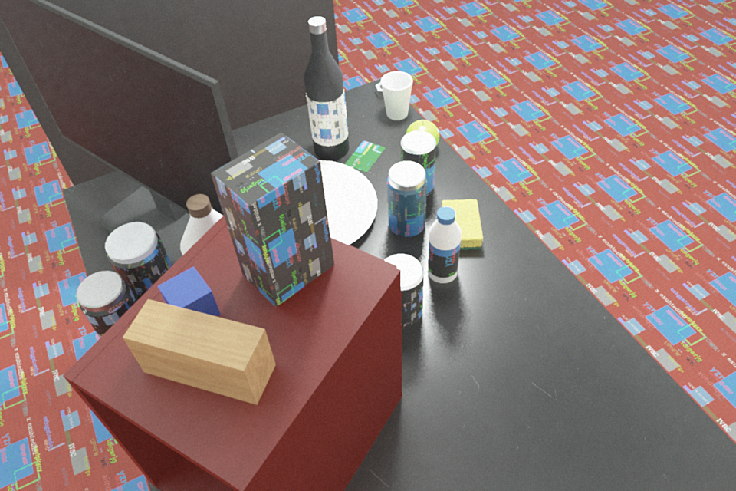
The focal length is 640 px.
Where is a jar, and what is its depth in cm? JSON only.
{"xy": [137, 256], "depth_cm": 102.3}
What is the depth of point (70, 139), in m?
1.291
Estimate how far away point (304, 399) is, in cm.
64.9
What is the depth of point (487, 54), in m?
2.749
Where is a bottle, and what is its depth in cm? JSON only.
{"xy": [325, 97], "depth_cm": 123.4}
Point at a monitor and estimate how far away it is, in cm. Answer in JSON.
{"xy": [127, 113], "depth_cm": 103.7}
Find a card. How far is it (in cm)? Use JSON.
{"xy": [365, 156], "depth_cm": 135.9}
